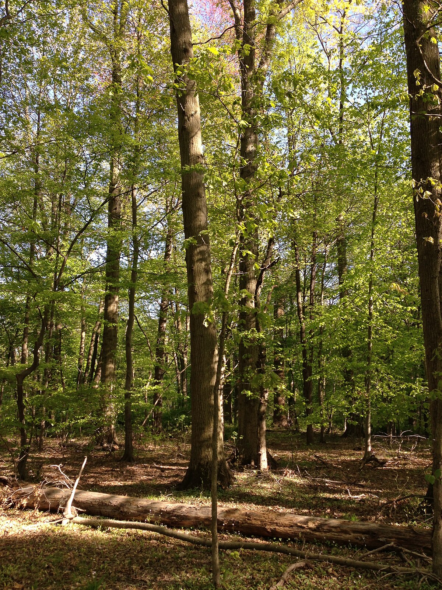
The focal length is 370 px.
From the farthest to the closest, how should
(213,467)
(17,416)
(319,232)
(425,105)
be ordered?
1. (319,232)
2. (17,416)
3. (425,105)
4. (213,467)

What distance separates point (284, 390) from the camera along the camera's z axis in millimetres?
8406

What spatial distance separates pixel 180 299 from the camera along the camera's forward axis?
14.2 m

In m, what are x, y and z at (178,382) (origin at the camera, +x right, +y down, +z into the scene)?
(-2.44, 5.02, 21.17)

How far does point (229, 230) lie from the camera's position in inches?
179

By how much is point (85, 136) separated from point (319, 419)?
9.85 m

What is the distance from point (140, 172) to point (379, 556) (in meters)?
9.05

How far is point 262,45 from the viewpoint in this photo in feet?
28.0

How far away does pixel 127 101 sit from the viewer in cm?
1110

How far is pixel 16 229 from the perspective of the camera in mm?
13008

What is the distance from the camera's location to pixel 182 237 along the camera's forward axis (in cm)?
1566

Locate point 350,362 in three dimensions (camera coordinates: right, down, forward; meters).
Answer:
(3.45, 1.79, 9.81)

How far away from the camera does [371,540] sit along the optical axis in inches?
169

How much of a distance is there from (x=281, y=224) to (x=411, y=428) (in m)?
14.4

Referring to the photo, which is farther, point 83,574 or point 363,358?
point 363,358

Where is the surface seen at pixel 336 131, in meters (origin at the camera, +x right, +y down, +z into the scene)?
(4.24, -5.99, 13.50)

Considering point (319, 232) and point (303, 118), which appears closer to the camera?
point (303, 118)

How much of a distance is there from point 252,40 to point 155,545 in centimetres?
691

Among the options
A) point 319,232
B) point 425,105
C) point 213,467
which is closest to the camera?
point 213,467

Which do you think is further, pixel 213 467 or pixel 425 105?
pixel 425 105

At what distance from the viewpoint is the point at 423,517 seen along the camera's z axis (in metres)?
5.25

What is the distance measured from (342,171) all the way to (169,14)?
16.8ft

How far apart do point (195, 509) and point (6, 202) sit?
10.2m
